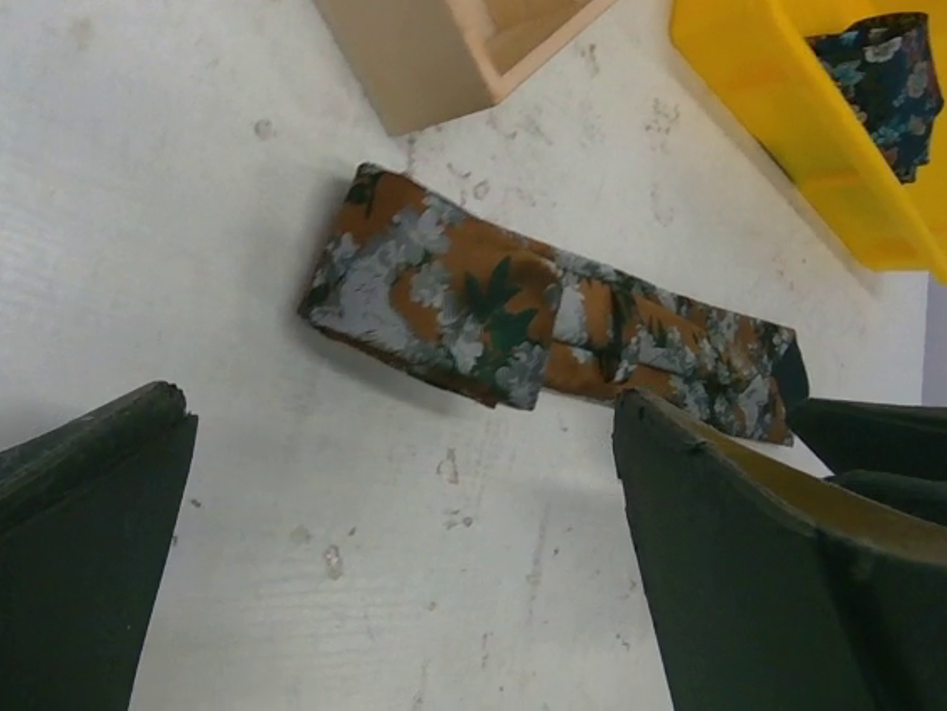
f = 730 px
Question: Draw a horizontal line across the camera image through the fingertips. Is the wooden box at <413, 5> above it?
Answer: Yes

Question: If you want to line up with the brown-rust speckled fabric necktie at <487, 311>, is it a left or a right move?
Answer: right

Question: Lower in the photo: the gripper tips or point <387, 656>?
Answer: Point <387, 656>

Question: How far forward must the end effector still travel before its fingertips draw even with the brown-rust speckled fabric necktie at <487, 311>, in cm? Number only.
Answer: 6.5

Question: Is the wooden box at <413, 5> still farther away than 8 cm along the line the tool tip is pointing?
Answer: Yes

